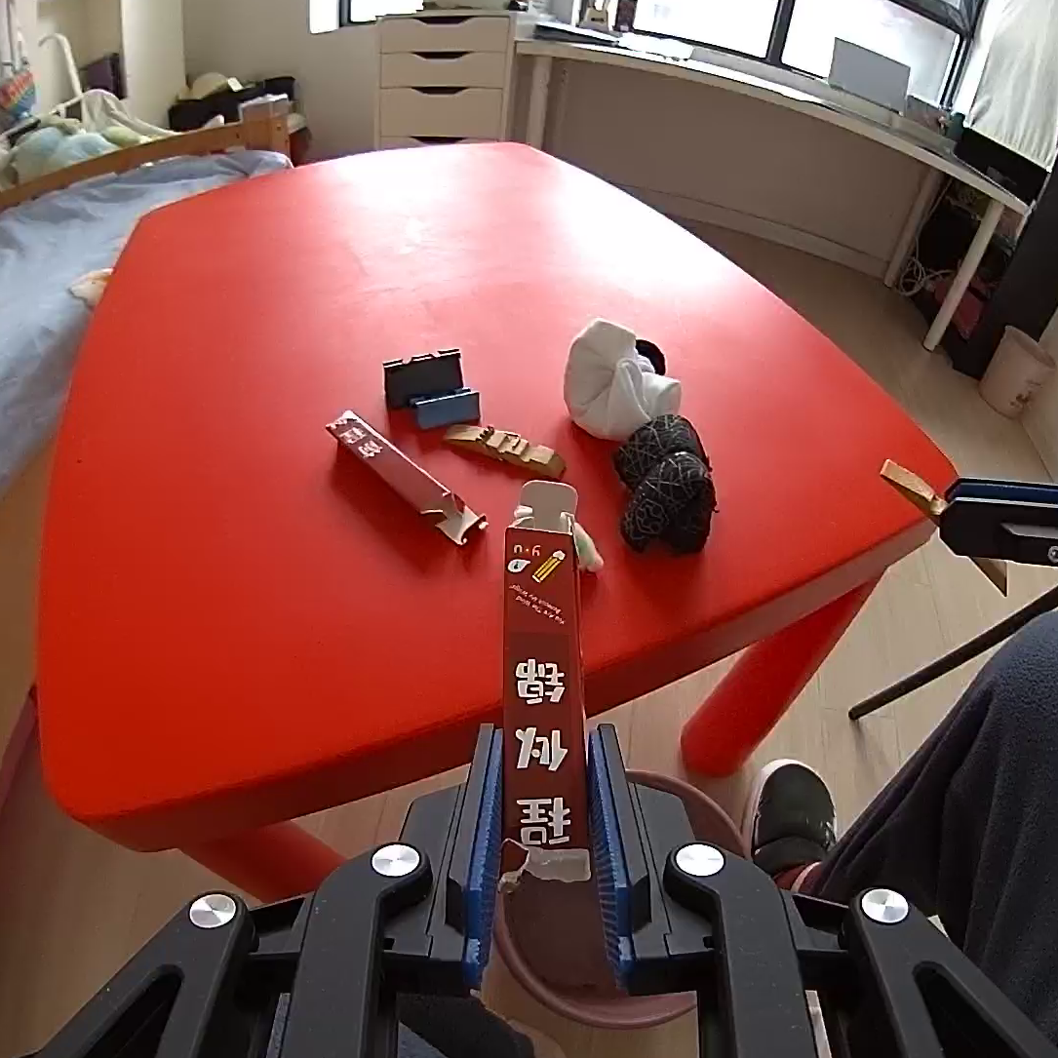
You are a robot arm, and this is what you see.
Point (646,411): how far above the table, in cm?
~2.9 cm
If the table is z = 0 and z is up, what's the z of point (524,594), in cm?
~8.4 cm
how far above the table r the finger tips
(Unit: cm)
~6.5 cm
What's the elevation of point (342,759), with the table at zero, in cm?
~0.0 cm
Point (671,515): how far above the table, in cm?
~2.2 cm
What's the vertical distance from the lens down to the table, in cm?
~19.2 cm
